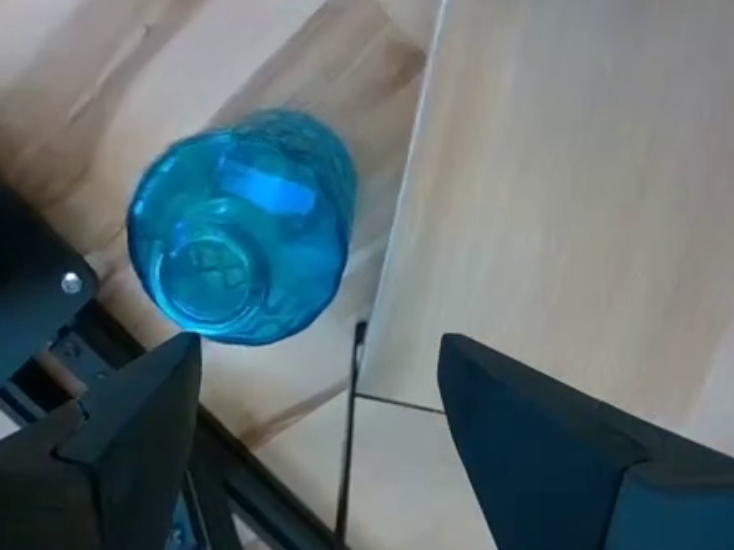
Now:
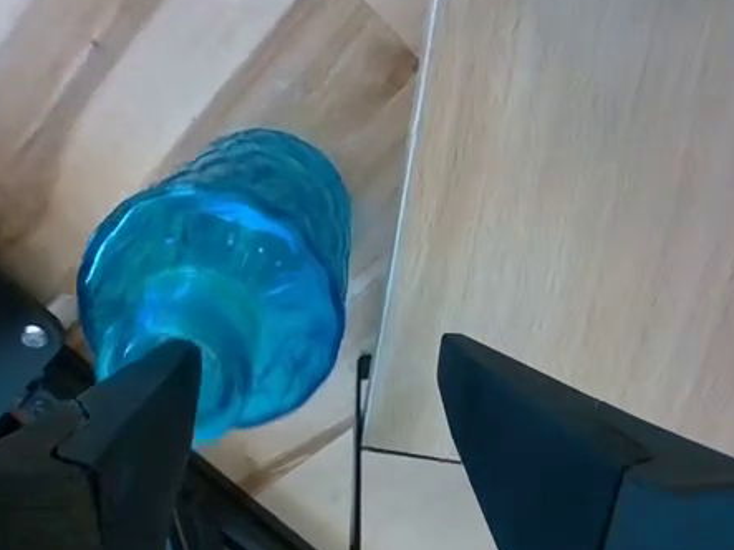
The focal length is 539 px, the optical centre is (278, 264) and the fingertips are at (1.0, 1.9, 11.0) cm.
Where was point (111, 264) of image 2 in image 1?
[158, 195]
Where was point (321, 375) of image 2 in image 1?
[320, 306]
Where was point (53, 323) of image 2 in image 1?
[89, 273]
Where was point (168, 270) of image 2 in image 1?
[206, 199]
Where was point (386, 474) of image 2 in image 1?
[377, 424]
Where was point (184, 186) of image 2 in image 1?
[223, 136]
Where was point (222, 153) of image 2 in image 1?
[254, 120]
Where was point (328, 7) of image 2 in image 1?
[350, 11]
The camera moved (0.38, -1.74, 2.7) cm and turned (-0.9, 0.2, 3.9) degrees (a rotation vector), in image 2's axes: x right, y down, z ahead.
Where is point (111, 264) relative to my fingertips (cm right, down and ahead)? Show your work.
Match in image 1: (158, 195)
Lens distortion: small
Corrected for the turn = (158, 195) rotated by (0.9, -0.2, -3.9) degrees = (151, 195)
Disparity in y = 195 - 264 = -69 px
Pixels from centre = 195 - 264 = -69 px
Depth = (focal length * move down - pixels from centre * move ahead) / disparity = (539 * (-1.74) - (-69) * 2.7) / (-69) = (-937.86 - (-186.3)) / (-69) = -751.56 / (-69) = 10.9 cm
Right of the camera = (x - centre x) * depth / focal length = (111 - 278) * 10.9 / 539 = -3.4 cm
Down from the camera = (y - centre y) * depth / focal length = (264 - 264) * 10.9 / 539 = 0.0 cm
Offset = (right, down, depth) - fingertips = (-3.4, 0.0, 10.9) - (1.0, 1.9, 11.0) = (-4.4, -1.9, -0.1) cm
Between the fingers? no
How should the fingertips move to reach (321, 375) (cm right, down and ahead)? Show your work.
Match in image 1: (320, 306)
Lens distortion: small
Corrected for the turn = (320, 306) rotated by (0.9, -0.2, -3.9) degrees = (321, 295)
Disparity in y = 295 - 375 = -80 px
Pixels from centre = 295 - 264 = 31 px
Depth = (focal length * move down - pixels from centre * move ahead) / disparity = (539 * (-1.74) - 31 * 2.7) / (-80) = (-937.86 - 83.7) / (-80) = -1021.56 / (-80) = 12.8 cm
Right of the camera = (x - centre x) * depth / focal length = (321 - 278) * 12.8 / 539 = 1.0 cm
Down from the camera = (y - centre y) * depth / focal length = (375 - 264) * 12.8 / 539 = 2.6 cm
Offset = (right, down, depth) - fingertips = (1.0, 2.6, 12.8) - (1.0, 1.9, 11.0) = (0.0, 0.7, 1.8) cm
Between the fingers? maybe
